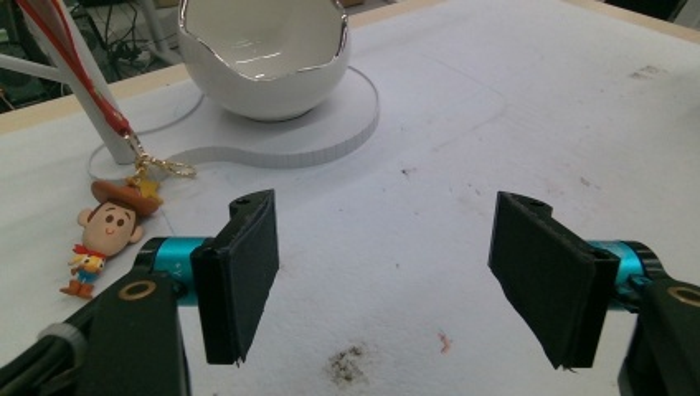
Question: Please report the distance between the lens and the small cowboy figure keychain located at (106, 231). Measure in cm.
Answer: 21.7 cm

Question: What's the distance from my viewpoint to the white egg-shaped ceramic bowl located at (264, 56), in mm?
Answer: 331 mm

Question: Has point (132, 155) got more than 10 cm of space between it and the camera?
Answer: yes

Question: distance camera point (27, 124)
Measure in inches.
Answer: 13.8 in

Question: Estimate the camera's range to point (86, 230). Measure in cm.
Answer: 21.5 cm

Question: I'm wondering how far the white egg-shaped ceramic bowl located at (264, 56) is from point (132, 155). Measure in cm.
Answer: 14.5 cm

